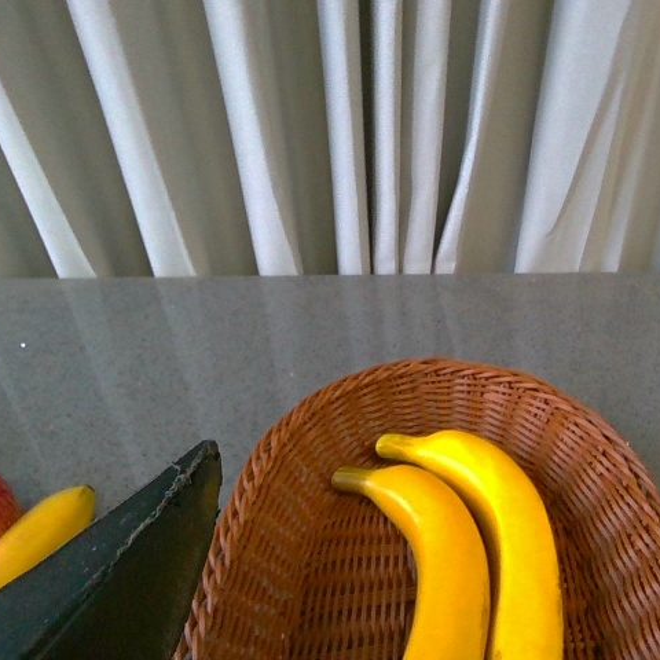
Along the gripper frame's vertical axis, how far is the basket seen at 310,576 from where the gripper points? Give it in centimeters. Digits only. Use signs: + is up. -21.5
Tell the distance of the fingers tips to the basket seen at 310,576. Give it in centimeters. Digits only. 26.0
